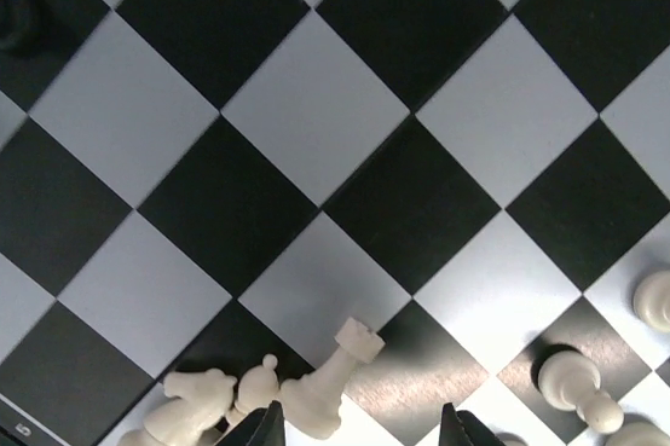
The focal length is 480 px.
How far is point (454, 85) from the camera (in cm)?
11.1
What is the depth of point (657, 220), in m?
0.119
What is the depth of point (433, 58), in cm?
10.9
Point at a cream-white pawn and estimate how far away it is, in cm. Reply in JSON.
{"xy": [570, 376], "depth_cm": 12.0}
